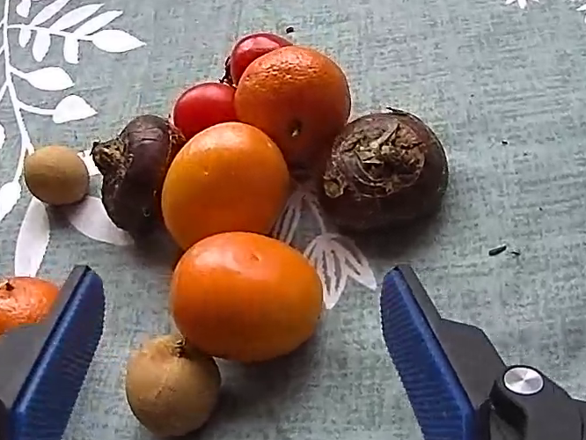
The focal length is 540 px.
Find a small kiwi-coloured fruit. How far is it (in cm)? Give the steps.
Pixel: (55, 175)
Opposite edges: (56, 145), (56, 207)
Size in pixels = 207 - 145 = 62 px
Real size ≈ 2.6 cm
Depth = focal length · real size / size in pixels = 540 · 2.6 / 62 = 22.6 cm
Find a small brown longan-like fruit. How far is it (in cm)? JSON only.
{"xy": [172, 382], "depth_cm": 13.1}
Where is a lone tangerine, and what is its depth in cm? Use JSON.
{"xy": [3, 311], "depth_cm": 15.2}
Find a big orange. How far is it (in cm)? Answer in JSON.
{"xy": [246, 296], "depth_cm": 13.2}
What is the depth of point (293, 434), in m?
0.130
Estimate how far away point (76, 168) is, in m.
0.215
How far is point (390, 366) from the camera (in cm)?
13.5
